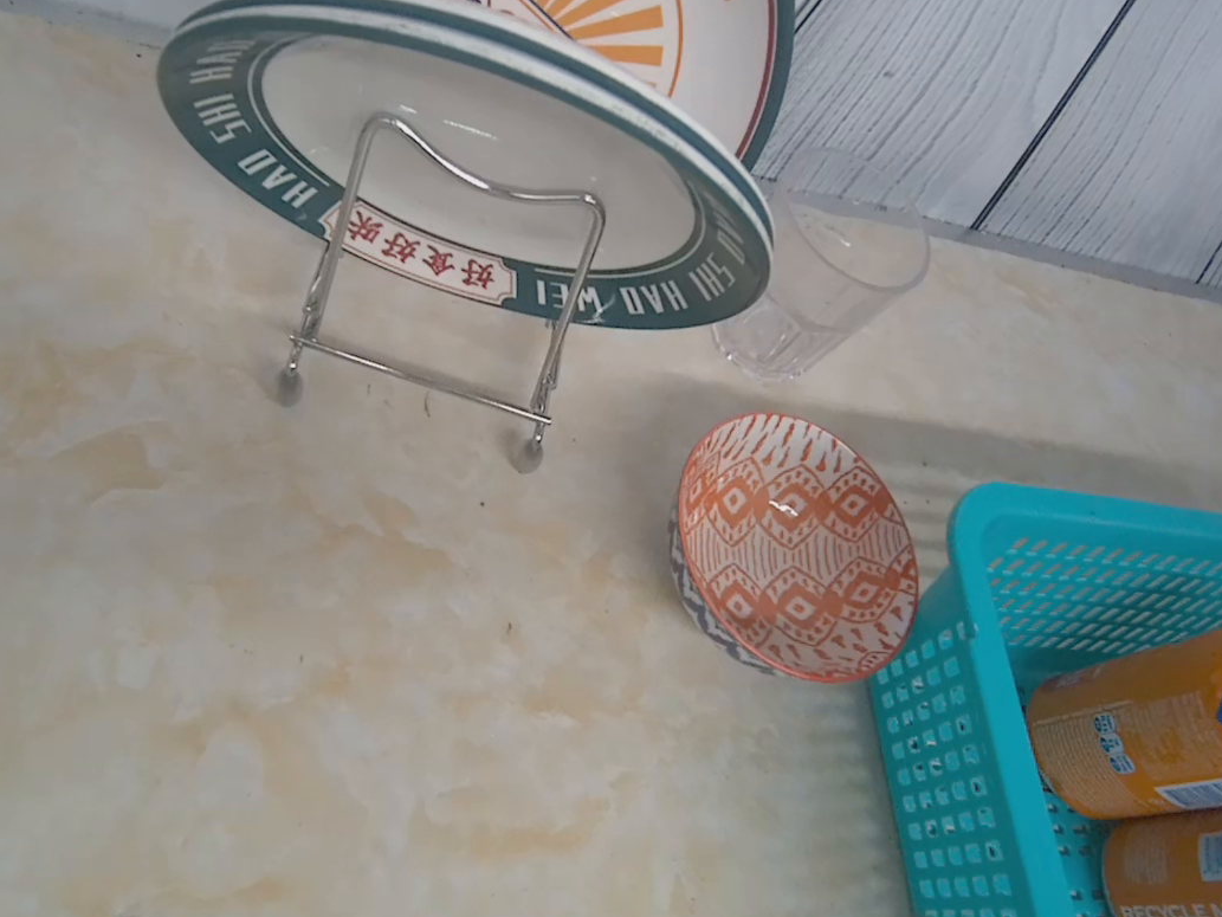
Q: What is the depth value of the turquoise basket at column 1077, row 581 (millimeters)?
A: approximately 356 millimeters
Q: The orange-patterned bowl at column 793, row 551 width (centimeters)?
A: approximately 11 centimeters
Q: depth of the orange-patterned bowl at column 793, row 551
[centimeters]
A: approximately 38 centimeters
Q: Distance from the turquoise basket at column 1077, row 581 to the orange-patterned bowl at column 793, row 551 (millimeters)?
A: approximately 121 millimeters
